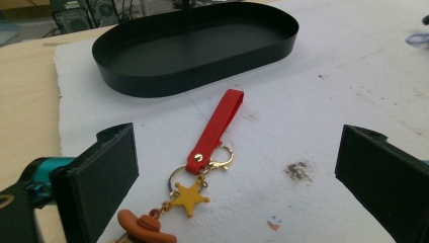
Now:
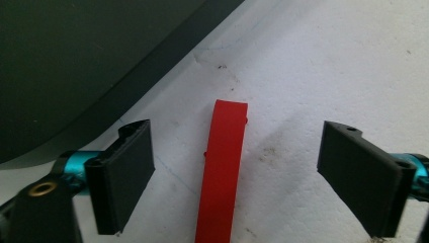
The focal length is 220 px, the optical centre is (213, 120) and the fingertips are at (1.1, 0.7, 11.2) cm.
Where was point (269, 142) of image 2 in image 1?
[251, 113]
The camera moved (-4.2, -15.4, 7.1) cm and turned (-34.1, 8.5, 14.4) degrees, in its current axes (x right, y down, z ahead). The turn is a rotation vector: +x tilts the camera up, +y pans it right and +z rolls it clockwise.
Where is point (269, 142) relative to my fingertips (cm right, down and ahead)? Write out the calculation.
In image 1: (251, 113)
Lens distortion: small
With the camera's turn undone = (251, 113) rotated by (34.1, -8.5, -14.4) degrees = (199, -45)
Shift in y = -45 - 142 = -187 px
Pixels from centre = -45 - 120 = -165 px
Depth = (focal length · move down - pixels from centre · move ahead) / shift = (220 · (-15.4) - (-165) · 7.1) / (-187) = (-3388 - (-1171.5)) / (-187) = -2216.5 / (-187) = 11.9 cm
Right of the camera = (x - centre x) · depth / focal length = (269 - 213) · 11.9 / 220 = 3.0 cm
Down from the camera = (y - centre y) · depth / focal length = (142 - 120) · 11.9 / 220 = 1.2 cm
Offset = (right, down, depth) - fingertips = (3.0, 1.2, 11.9) - (1.1, 0.7, 11.2) = (1.9, 0.5, 0.7) cm
Between the fingers? yes
